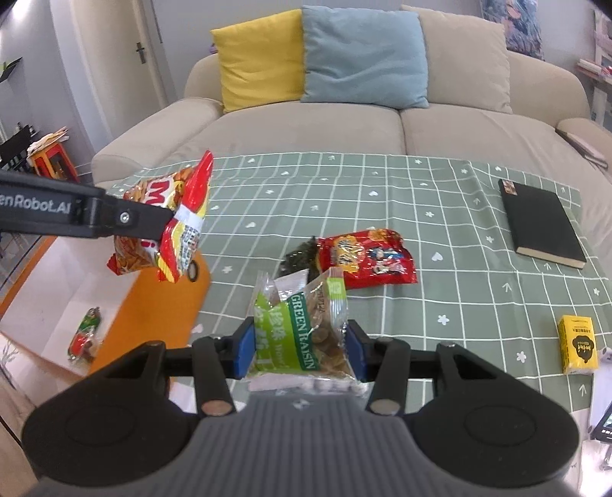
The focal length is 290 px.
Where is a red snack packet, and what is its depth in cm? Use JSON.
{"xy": [367, 258], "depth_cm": 33.9}
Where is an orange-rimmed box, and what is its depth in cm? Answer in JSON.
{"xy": [114, 298], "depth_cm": 37.9}
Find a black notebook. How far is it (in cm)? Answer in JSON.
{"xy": [542, 226], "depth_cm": 34.8}
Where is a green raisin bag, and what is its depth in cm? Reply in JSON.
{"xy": [306, 329], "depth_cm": 13.6}
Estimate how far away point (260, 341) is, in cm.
13.5
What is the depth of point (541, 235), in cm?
33.4
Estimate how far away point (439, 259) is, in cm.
35.1
